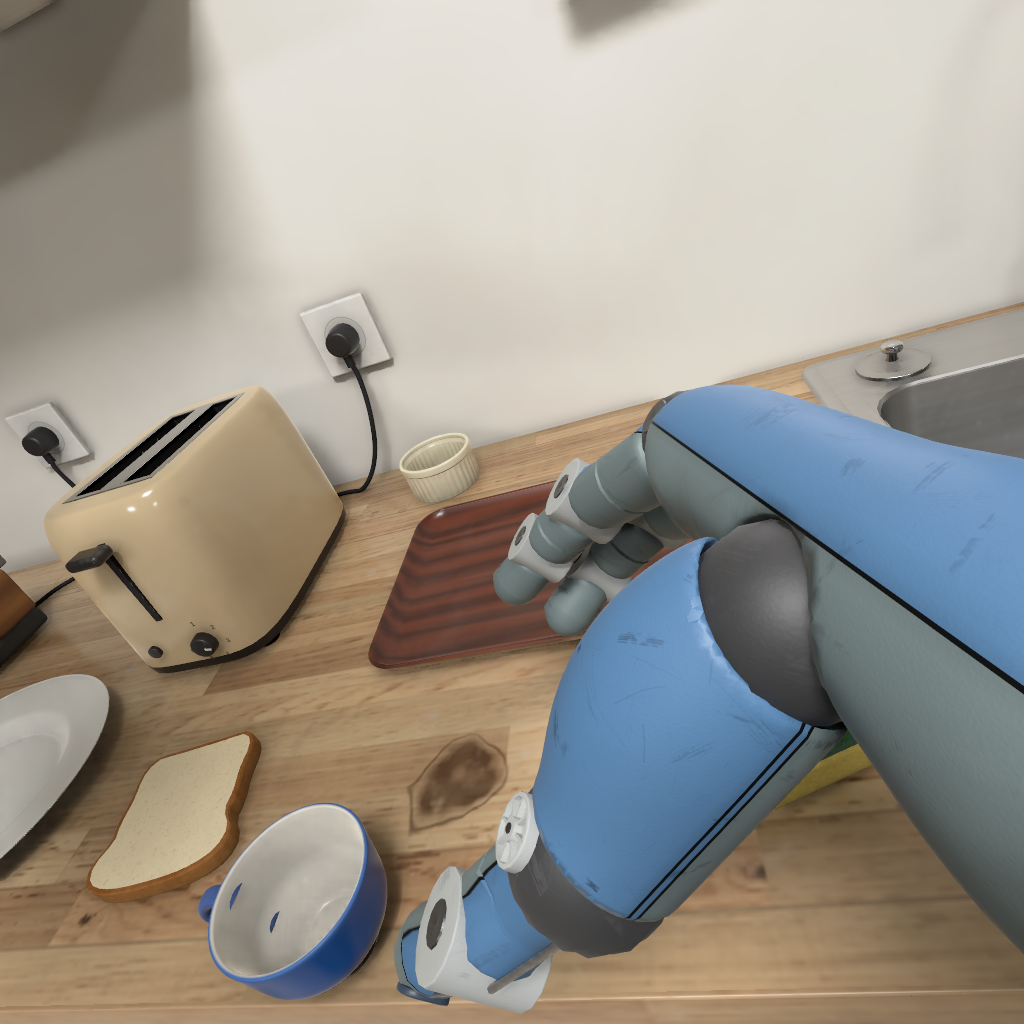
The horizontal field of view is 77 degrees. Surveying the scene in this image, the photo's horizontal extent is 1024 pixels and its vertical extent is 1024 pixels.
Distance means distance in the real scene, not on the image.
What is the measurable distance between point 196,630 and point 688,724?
58.7 cm

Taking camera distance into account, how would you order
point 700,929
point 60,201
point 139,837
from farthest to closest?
1. point 60,201
2. point 139,837
3. point 700,929

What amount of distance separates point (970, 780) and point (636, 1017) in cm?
31.1

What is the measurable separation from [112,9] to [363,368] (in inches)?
16.09

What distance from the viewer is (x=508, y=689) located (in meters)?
0.473

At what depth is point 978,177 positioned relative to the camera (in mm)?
623

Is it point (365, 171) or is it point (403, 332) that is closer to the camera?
point (365, 171)

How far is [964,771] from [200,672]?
67.5 centimetres

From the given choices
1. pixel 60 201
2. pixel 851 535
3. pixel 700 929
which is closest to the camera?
pixel 851 535

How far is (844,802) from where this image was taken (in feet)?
1.083

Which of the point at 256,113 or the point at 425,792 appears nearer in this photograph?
the point at 425,792

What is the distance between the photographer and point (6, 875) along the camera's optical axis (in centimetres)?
49.0

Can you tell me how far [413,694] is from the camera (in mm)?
503

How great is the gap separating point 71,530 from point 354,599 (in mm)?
251

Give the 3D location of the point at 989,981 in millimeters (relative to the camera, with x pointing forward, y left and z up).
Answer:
(256, -192, -189)

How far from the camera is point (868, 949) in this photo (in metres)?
0.278

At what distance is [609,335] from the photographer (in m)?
0.746

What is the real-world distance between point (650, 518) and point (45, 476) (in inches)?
39.92

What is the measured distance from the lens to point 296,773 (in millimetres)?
476

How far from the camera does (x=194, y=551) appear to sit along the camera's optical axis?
0.560m

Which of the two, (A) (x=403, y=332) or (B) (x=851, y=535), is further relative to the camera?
(A) (x=403, y=332)

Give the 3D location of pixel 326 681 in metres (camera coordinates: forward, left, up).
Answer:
(0.552, 0.161, -0.147)

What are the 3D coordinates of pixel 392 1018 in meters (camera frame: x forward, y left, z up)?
(0.334, 0.063, -0.265)
